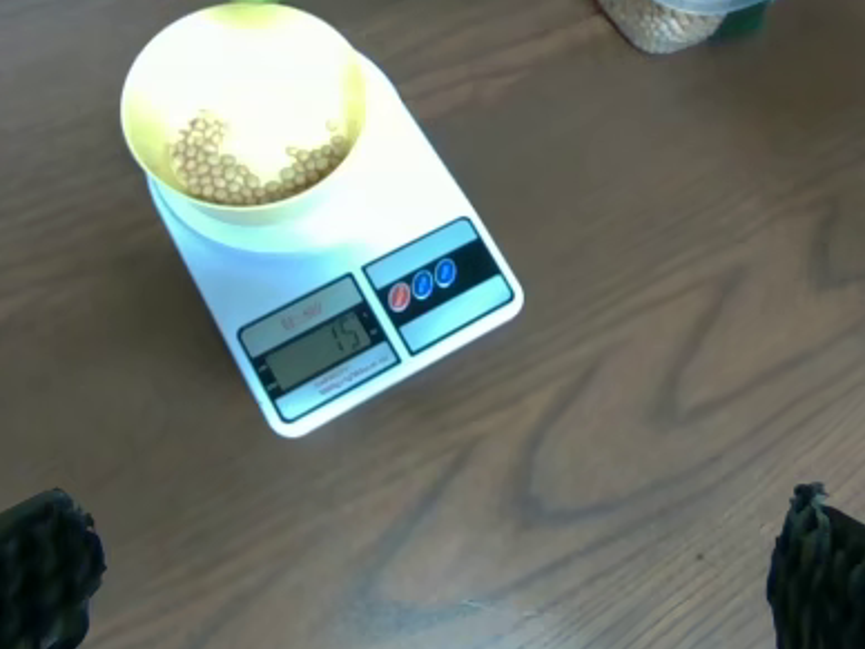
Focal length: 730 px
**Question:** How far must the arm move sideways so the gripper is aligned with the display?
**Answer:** 55 millimeters to the left.

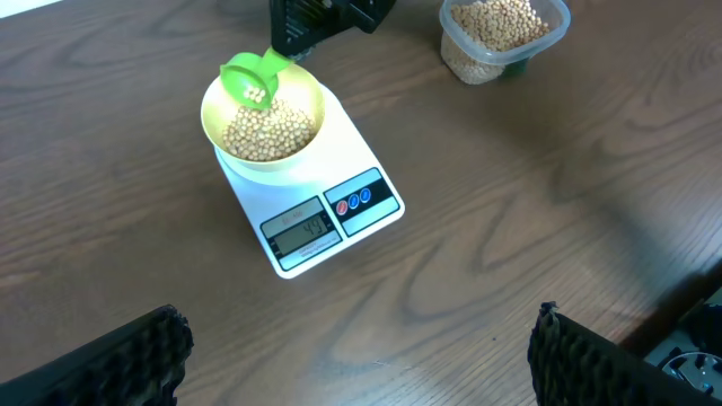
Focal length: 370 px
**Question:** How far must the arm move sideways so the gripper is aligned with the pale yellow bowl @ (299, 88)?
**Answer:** 67 millimeters to the left.

